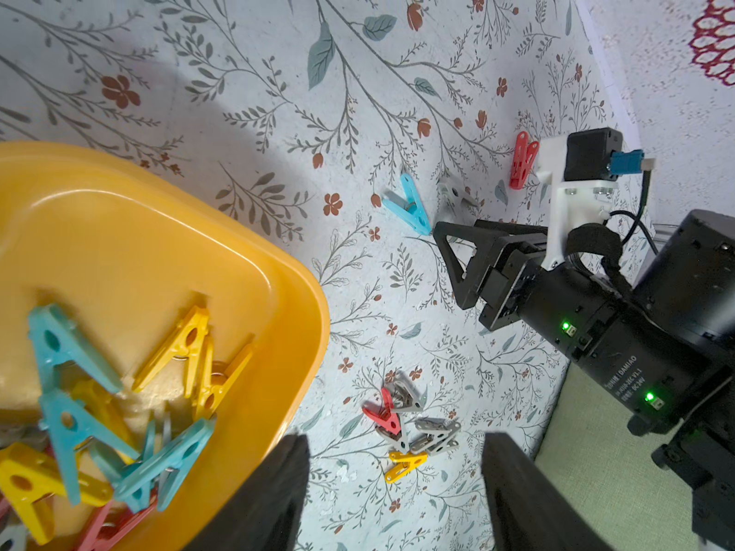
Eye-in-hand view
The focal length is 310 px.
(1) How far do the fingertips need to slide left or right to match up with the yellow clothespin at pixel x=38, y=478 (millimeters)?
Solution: left: 184 millimetres
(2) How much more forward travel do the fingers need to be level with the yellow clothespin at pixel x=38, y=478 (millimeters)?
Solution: 33 millimetres
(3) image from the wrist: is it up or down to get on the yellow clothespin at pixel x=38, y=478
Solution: down
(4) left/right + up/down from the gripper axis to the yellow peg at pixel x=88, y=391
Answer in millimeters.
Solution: left: 173 millimetres / down: 42 millimetres
